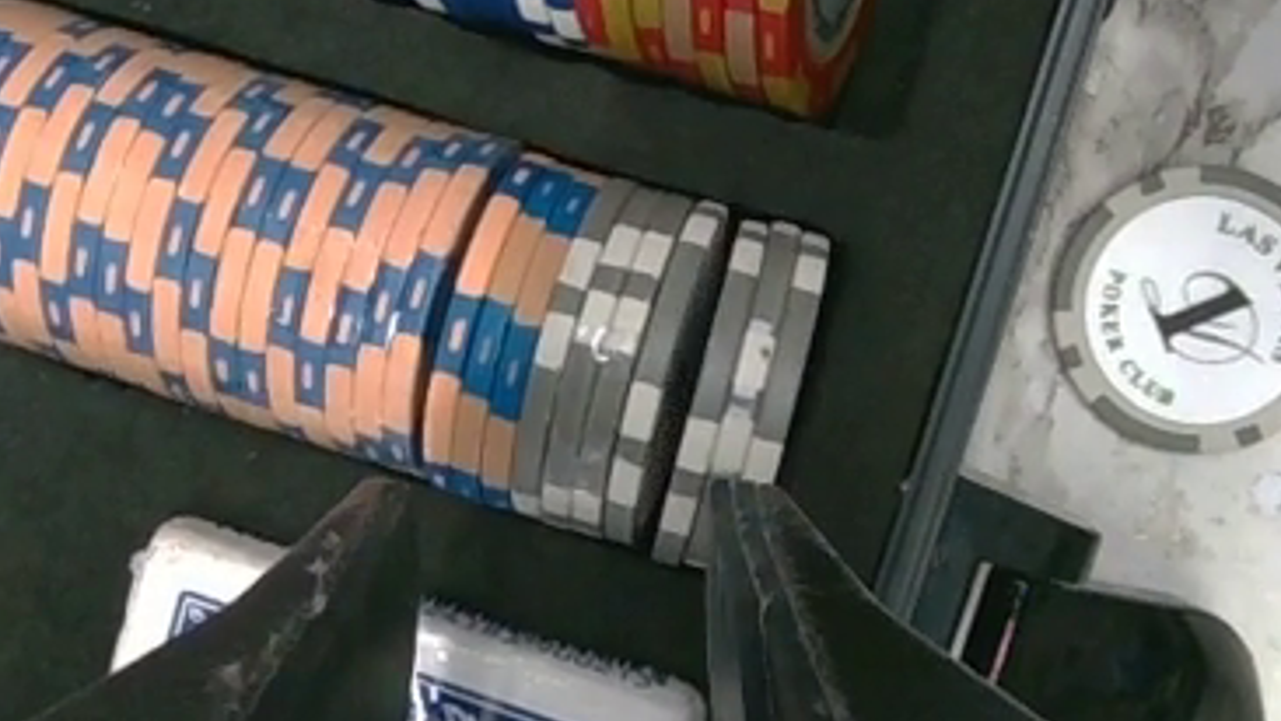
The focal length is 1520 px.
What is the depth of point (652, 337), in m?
0.15
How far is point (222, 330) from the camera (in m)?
0.16
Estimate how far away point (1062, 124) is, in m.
0.16
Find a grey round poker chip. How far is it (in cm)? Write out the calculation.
Pixel: (1202, 281)
Edge pixels: (1200, 166), (1200, 449)
Apparent size = 449 - 166 = 283 px
Physical size ~ 4.0 cm
Distance from the camera = focal length * physical size / apparent size = 1520 * 4.0 / 283 = 21.5 cm
